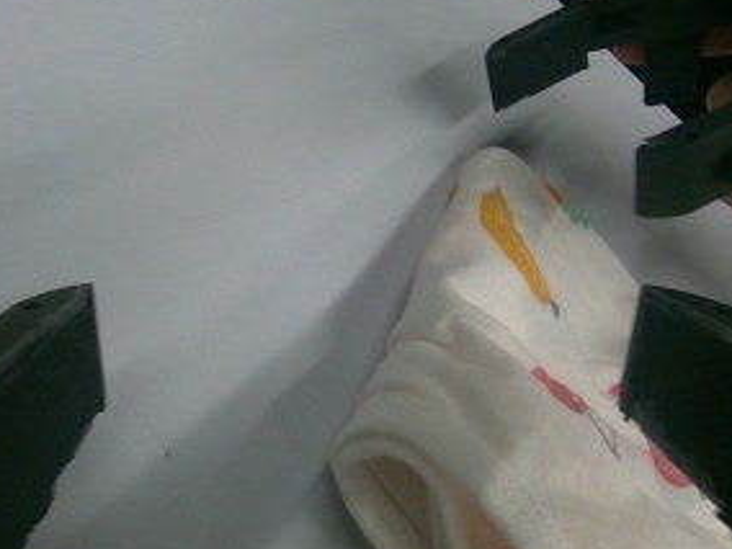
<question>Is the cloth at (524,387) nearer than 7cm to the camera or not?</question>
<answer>No</answer>
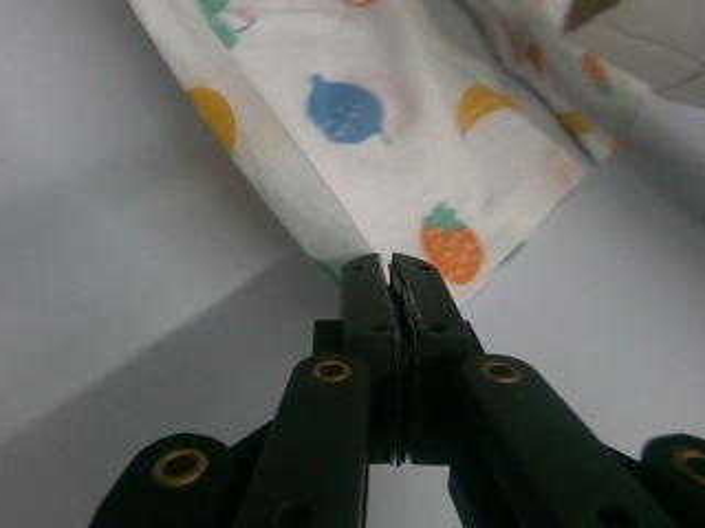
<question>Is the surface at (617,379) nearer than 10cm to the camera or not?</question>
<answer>No</answer>
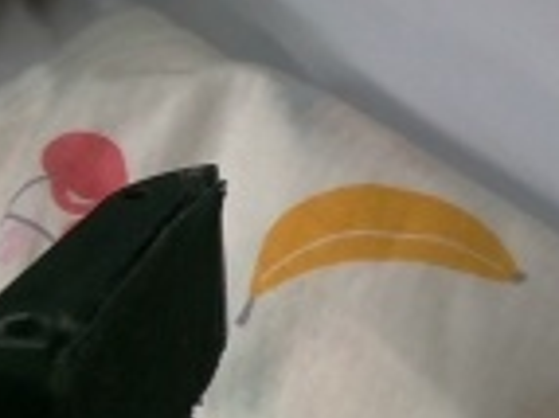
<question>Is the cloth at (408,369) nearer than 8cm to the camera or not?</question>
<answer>No</answer>
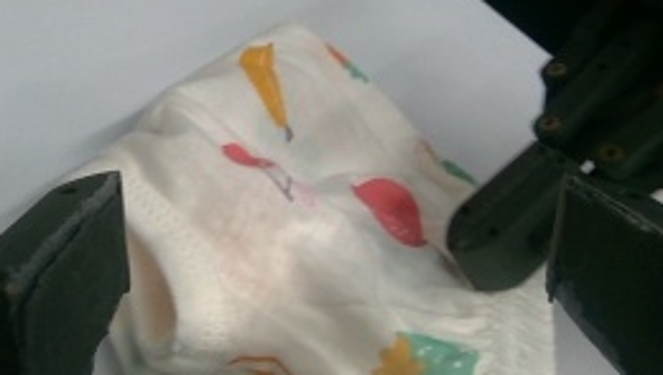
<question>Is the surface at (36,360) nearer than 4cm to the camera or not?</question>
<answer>No</answer>
